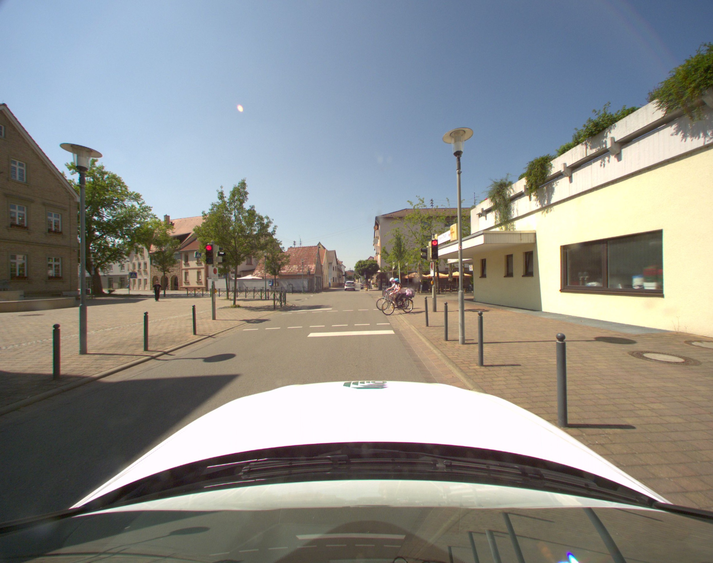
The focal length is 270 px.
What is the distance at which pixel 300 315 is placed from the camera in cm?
1183

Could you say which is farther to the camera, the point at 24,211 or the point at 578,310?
the point at 24,211

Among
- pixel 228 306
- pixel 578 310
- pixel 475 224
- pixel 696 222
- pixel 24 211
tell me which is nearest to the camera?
pixel 696 222

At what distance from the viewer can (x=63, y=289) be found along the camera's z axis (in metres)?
25.2

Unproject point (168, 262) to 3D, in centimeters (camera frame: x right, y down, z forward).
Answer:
(-2271, -208, 3137)

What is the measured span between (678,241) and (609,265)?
1787 millimetres

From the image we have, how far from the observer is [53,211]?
2446 cm

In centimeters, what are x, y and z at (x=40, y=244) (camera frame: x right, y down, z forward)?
(-2805, -306, 2329)

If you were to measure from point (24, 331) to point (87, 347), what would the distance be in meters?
5.12

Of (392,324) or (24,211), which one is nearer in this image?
(392,324)

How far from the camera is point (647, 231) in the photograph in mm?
6537

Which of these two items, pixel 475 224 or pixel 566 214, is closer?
pixel 566 214

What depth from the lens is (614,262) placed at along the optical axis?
23.9 ft

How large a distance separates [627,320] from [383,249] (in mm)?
33516

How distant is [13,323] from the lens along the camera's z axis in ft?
32.8

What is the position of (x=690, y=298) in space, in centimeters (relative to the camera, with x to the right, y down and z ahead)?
(702, 39, 570)

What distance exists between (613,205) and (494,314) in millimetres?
4509

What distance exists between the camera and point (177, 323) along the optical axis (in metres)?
10.2

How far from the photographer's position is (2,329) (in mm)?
8746

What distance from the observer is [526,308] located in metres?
10.9

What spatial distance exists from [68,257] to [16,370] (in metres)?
30.7

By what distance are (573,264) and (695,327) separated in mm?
4847

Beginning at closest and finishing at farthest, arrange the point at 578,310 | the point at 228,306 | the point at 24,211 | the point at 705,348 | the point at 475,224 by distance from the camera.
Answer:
the point at 705,348 < the point at 578,310 < the point at 475,224 < the point at 228,306 < the point at 24,211
